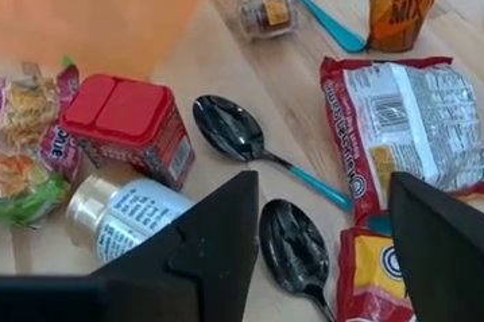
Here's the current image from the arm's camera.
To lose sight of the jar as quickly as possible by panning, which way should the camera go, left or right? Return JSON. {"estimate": "right"}
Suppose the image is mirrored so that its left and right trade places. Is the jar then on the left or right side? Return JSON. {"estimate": "right"}
